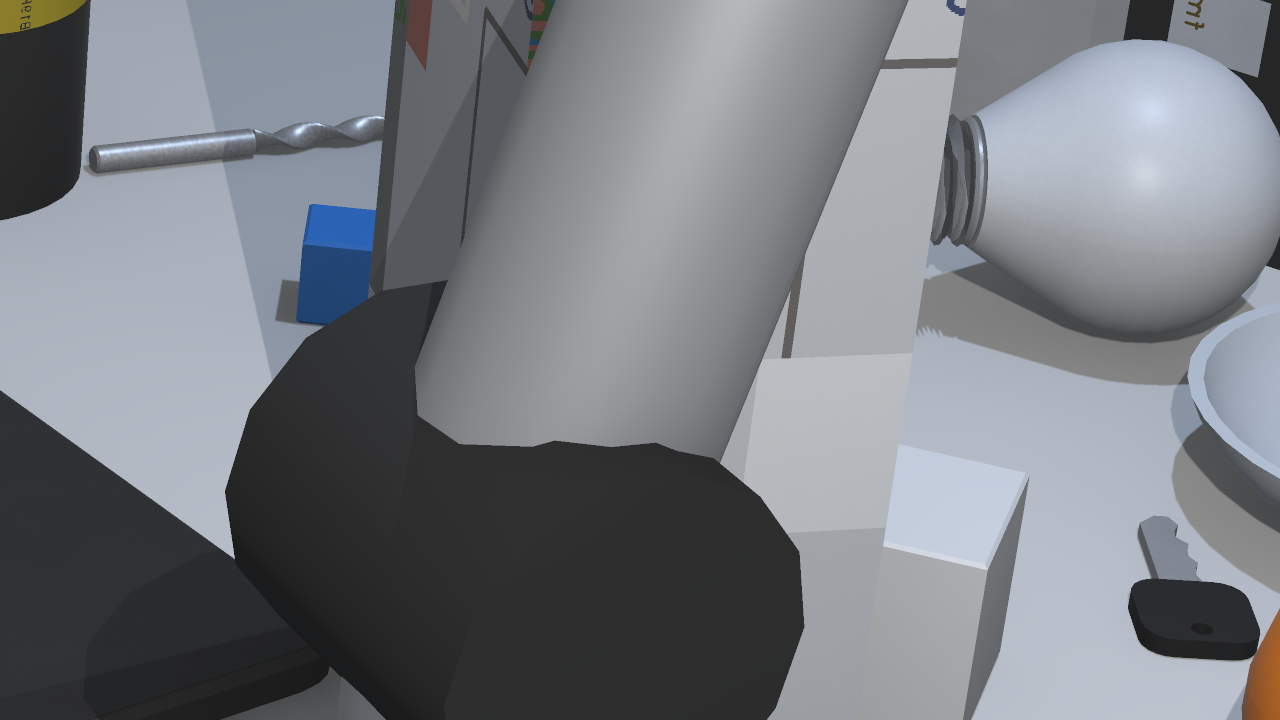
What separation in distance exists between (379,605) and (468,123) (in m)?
0.11

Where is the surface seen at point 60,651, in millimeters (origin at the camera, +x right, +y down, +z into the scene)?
(-93, 47, 730)

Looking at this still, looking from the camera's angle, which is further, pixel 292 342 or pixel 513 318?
pixel 292 342

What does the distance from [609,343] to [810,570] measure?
129 mm

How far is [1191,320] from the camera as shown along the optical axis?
0.88 metres

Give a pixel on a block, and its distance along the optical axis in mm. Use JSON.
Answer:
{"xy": [334, 262], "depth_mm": 857}

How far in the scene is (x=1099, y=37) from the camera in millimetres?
2827

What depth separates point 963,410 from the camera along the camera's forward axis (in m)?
0.86

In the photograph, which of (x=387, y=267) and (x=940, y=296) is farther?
(x=940, y=296)

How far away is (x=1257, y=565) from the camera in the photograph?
2.686ft

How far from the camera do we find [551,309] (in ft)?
1.87

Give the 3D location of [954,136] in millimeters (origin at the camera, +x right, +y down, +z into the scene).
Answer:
(61, -43, 877)

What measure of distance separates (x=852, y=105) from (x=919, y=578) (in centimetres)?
17.9

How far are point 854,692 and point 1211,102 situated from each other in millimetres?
208

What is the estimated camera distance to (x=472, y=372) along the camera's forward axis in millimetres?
577

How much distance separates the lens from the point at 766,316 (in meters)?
0.58

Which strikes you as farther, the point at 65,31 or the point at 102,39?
the point at 102,39

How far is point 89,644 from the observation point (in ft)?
2.41
